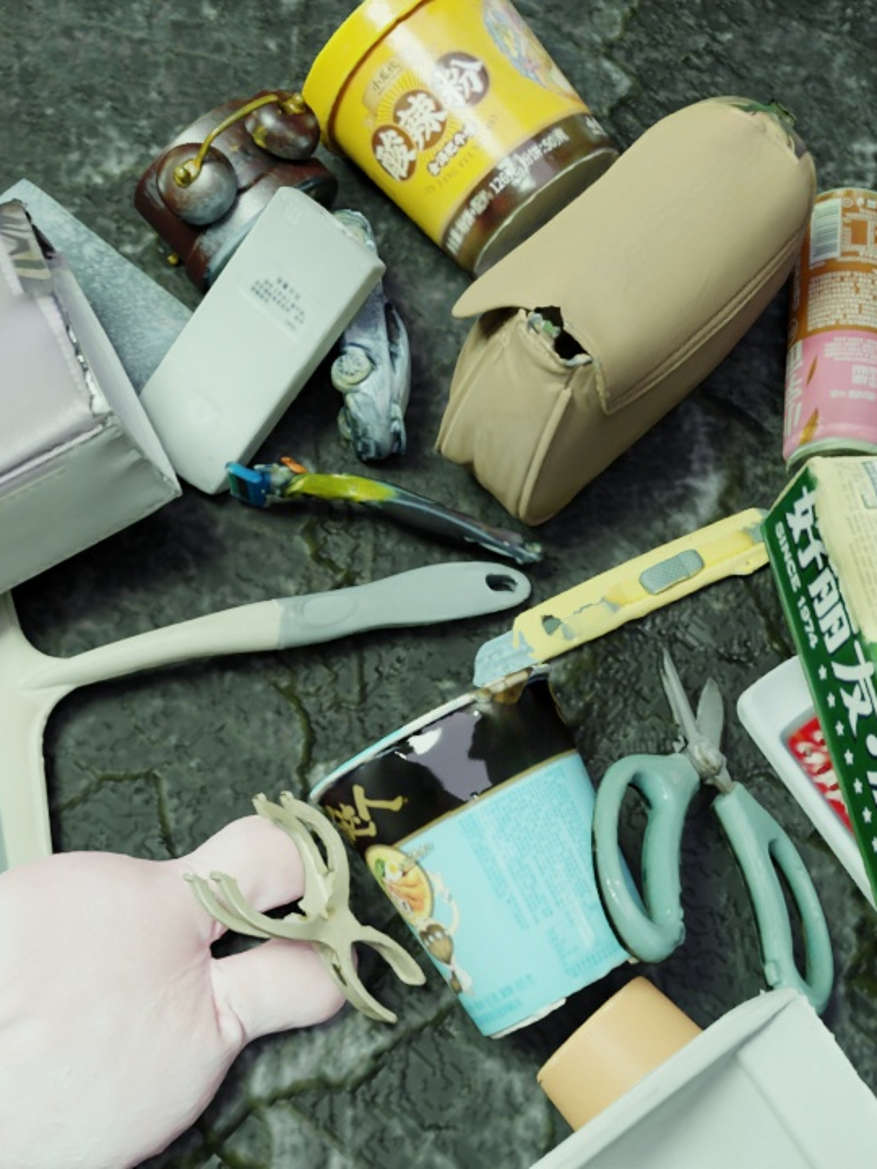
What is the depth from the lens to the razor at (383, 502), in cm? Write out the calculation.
Edge pixels: (227, 478), (541, 548)
Physical size across the view ≈ 14.3 cm
Size in pixels = √((541 - 227)² + (548 - 478)²) = 322 px
Focal length ≈ 1490 px
Depth = focal length × physical size / size in pixels = 1490 × 14.3 / 322 = 66.2 cm
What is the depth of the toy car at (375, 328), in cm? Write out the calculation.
Edge pixels: (366, 216), (364, 462)
Physical size across the view ≈ 11.4 cm
Size in pixels = √((366 - 364)² + (462 - 216)²) = 246 px
Depth = focal length × physical size / size in pixels = 1490 × 11.4 / 246 = 69.0 cm
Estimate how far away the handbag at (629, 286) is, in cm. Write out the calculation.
Edge pixels: (443, 456), (798, 135)
Physical size across the view ≈ 21.4 cm
Size in pixels = √((798 - 443)² + (456 - 135)²) = 479 px
Depth = focal length × physical size / size in pixels = 1490 × 21.4 / 479 = 66.6 cm
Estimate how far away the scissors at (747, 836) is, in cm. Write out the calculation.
Edge pixels: (663, 657), (829, 999)
Physical size across the view ≈ 16.0 cm
Size in pixels = √((829 - 663)² + (999 - 657)²) = 380 px
Depth = focal length × physical size / size in pixels = 1490 × 16.0 / 380 = 62.7 cm
